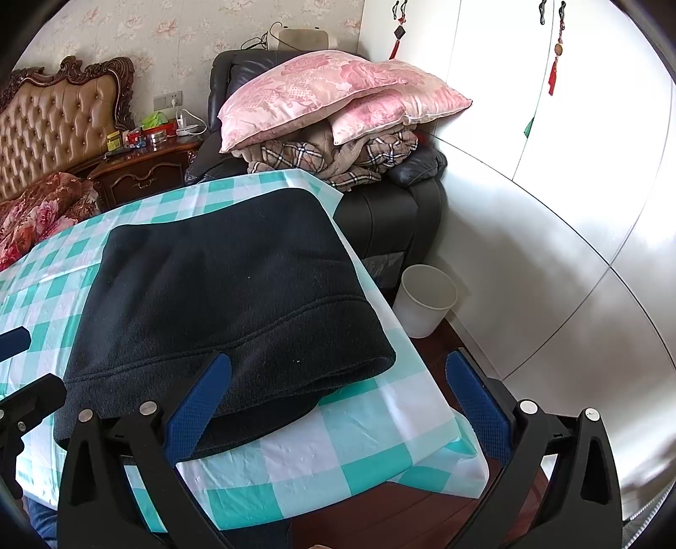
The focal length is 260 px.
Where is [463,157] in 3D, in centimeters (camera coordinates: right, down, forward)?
(43.6, -43.4, 77.8)

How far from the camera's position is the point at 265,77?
62.1 centimetres

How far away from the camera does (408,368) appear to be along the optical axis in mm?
235

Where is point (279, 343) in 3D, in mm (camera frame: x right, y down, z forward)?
(-38, 40, 156)

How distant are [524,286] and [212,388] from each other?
0.861m

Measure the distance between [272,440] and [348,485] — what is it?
0.071 meters

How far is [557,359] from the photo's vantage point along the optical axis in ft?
1.870

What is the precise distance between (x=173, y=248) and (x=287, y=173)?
366 mm

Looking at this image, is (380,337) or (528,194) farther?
(528,194)

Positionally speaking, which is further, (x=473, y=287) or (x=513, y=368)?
(x=473, y=287)

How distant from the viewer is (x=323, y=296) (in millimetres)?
181

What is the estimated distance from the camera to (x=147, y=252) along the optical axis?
0.776 ft

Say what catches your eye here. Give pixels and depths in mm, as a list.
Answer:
- checked cloth [359,456]: 173 mm

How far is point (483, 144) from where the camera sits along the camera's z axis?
0.681 metres

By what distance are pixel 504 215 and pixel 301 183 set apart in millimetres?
632

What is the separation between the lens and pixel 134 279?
0.208 meters

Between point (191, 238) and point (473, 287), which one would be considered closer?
point (191, 238)

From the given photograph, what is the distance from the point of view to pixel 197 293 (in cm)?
19.8
